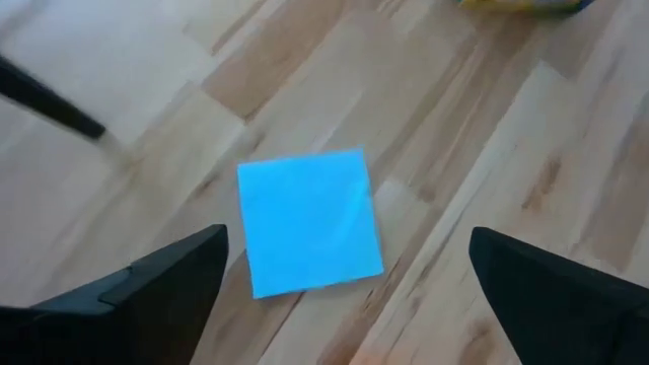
How much deeper does the spot at pixel [86, 37] sit in the image than the spot at pixel [553, 345]?
A. 4.5 inches
B. 8.5 inches

A.

How far back from the lens is the blue notepad at [308, 221]?
A. 14.4 inches
B. 3.9 inches
C. 27.7 inches
D. 7.5 inches

D.

The table at [487, 132]: more than 18 inches from the lens or not?
A. No
B. Yes

A.

What's the distance from my viewpoint to the spot at pixel [331, 150]?
A. 8.0 inches
B. 21.3 inches
C. 13.0 inches
D. 4.9 inches

A.

Please tell me the depth of the spot at pixel [498, 37] as seen from the camera.
A. 5.0 inches
B. 32.9 inches
C. 17.6 inches
D. 9.4 inches

D.

